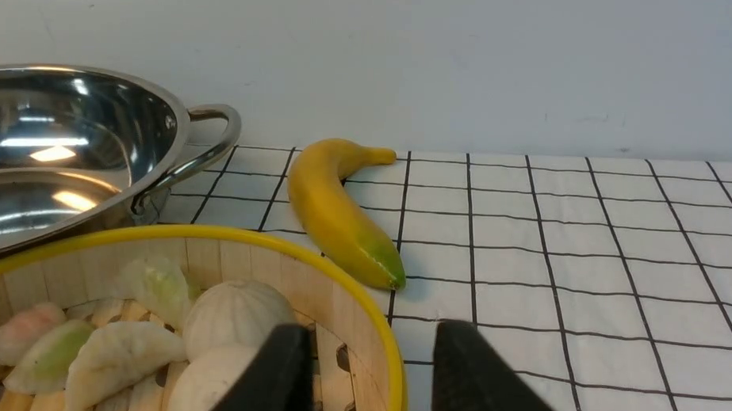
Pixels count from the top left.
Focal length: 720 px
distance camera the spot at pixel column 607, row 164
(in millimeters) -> 578 millimeters.
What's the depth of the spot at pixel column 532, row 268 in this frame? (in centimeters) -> 45.2 centimeters.
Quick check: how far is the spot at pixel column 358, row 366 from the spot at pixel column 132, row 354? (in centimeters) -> 10.3 centimeters.
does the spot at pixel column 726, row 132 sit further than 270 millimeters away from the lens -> Yes.
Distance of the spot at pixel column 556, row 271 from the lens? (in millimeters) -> 451 millimeters.
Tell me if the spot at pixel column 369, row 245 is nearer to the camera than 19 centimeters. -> No.
